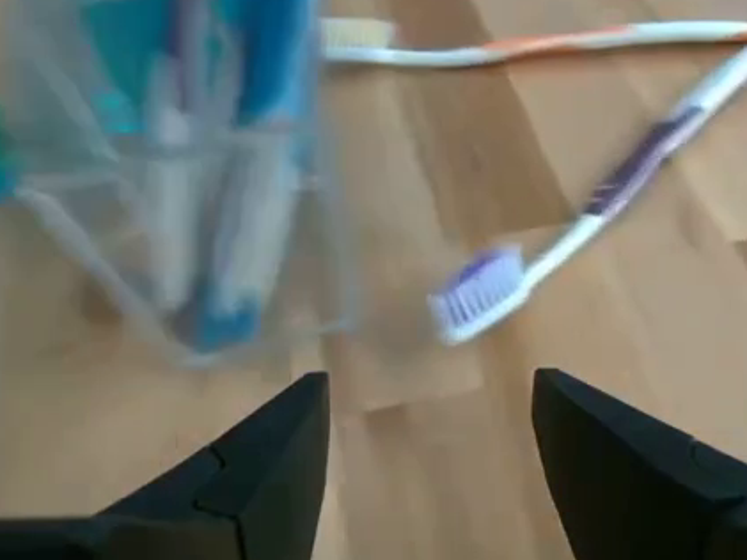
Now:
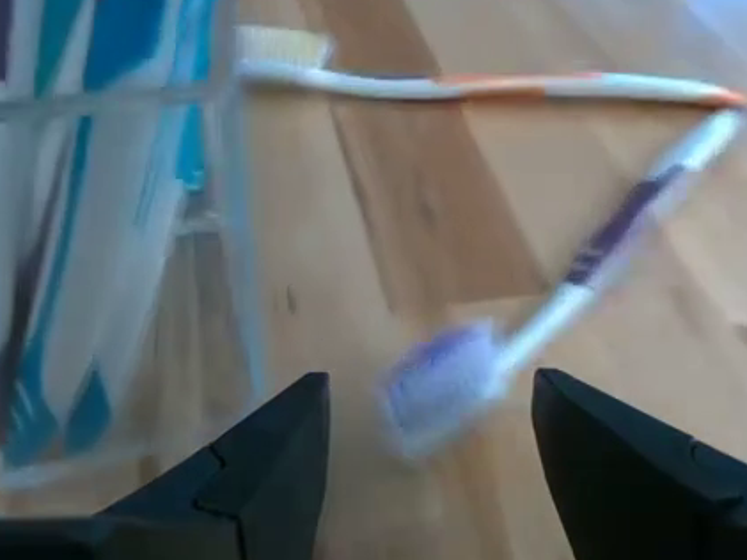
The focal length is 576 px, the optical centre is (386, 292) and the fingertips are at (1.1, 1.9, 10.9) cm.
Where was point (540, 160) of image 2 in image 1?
[573, 109]
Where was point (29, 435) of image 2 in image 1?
[210, 331]
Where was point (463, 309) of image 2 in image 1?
[501, 238]
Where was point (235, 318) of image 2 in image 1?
[331, 251]
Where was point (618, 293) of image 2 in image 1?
[630, 219]
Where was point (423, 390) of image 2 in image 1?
[466, 297]
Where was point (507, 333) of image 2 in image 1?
[533, 255]
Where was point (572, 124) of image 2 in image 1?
[608, 72]
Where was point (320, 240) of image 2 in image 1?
[391, 190]
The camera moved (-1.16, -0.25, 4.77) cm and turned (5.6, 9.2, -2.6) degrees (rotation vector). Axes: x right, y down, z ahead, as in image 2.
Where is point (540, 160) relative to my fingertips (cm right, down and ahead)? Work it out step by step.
In image 1: (573, 109)
Lens distortion: small
Without the rotation = (573, 109) rotated by (-5.6, -9.2, 2.6) degrees = (478, 181)
Shift in x = 478 − 540 = -62 px
Pixels from centre = 478 − 386 = 92 px
Depth = (focal length × move right − pixels from centre × move ahead) ÷ shift = (576 × (-1.16) − 92 × 4.77) ÷ (-62) = (-668.16 − 438.84) ÷ (-62) = -1107 ÷ (-62) = 17.9 cm
Right of the camera = (x − centre x) × depth ÷ focal length = (540 − 386) × 17.9 ÷ 576 = 4.8 cm
Down from the camera = (y − centre y) × depth ÷ focal length = (160 − 292) × 17.9 ÷ 576 = -4.1 cm
Offset = (right, down, depth) − fingertips = (4.8, -4.1, 17.9) − (1.1, 1.9, 10.9) = (3.7, -6.0, 7.0) cm
Would closing now pinch that exact spot? no
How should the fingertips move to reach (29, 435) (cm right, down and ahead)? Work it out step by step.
In image 1: (210, 331)
Lens distortion: small
Without the rotation = (210, 331) rotated by (-5.6, -9.2, 2.6) degrees = (97, 382)
Shift in x = 97 − 29 = 68 px
Pixels from centre = 97 − 386 = -289 px
Depth = (focal length × move right − pixels from centre × move ahead) ÷ shift = (576 × (-1.16) − (-289) × 4.77) ÷ 68 = (-668.16 − (-1378.53)) ÷ 68 = 710.37 ÷ 68 = 10.4 cm
Right of the camera = (x − centre x) × depth ÷ focal length = (29 − 386) × 10.4 ÷ 576 = -6.4 cm
Down from the camera = (y − centre y) × depth ÷ focal length = (435 − 292) × 10.4 ÷ 576 = 2.6 cm
Offset = (right, down, depth) − fingertips = (-6.4, 2.6, 10.4) − (1.1, 1.9, 10.9) = (-7.5, 0.7, -0.5) cm
Would closing now pinch that exact spot? no
